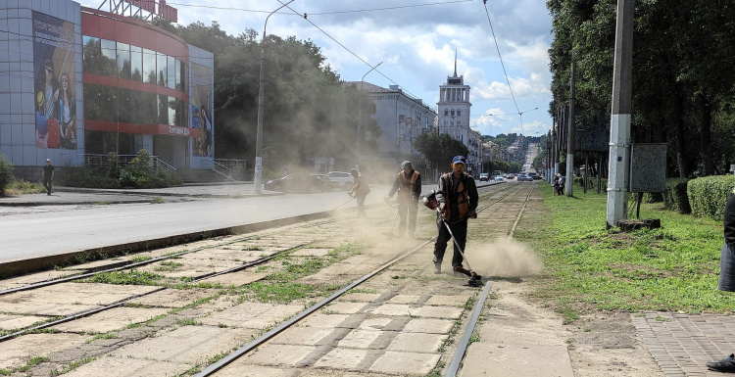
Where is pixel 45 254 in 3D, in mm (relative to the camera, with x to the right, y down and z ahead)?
(-4648, 948, 8539)

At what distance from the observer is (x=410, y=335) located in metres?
4.94

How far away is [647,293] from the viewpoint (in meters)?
6.52

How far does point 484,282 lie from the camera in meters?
7.44

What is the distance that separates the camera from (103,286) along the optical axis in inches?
274

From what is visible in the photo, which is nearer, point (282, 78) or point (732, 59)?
point (732, 59)

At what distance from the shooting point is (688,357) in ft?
14.1

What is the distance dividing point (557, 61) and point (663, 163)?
2277cm

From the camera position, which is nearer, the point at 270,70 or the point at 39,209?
the point at 39,209

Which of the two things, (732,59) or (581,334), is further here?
(732,59)

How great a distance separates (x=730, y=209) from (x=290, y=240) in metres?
8.89

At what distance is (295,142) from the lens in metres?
57.8

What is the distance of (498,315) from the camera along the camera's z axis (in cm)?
568

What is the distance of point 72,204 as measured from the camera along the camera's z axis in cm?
2225

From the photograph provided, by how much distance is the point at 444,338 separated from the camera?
4867 millimetres

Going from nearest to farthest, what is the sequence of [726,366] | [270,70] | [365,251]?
[726,366]
[365,251]
[270,70]

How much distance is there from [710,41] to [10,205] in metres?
23.5

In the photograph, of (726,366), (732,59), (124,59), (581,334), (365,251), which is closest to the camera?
(726,366)

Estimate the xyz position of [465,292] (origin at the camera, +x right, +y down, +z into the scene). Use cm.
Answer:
(114, 120, 683)

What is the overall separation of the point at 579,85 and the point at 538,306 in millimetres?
22584

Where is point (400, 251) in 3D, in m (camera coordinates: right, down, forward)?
(0.58, 1.10, 10.38)

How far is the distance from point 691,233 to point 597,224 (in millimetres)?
2341

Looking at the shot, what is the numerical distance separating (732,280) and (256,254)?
23.8ft
